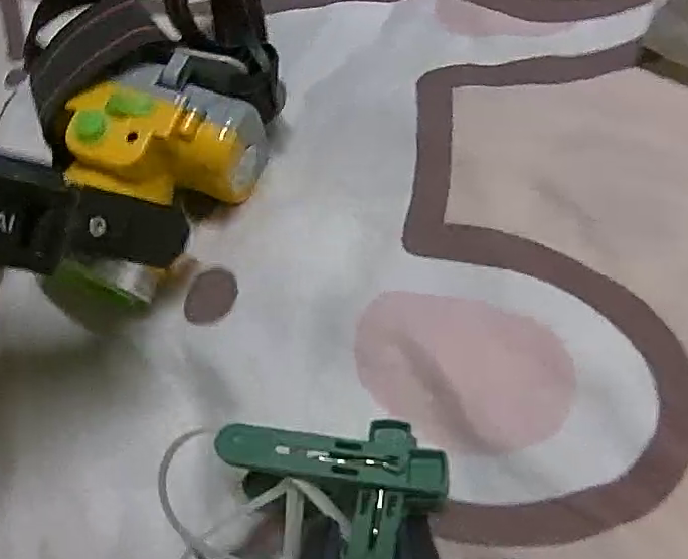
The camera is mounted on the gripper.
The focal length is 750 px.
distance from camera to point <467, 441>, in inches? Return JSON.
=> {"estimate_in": 7.2}
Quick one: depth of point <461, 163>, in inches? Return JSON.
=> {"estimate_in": 8.8}
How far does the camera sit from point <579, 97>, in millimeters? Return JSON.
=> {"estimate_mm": 222}
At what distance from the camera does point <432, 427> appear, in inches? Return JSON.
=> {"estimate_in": 7.4}
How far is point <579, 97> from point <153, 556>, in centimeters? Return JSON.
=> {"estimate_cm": 18.8}
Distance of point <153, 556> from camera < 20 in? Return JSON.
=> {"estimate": true}
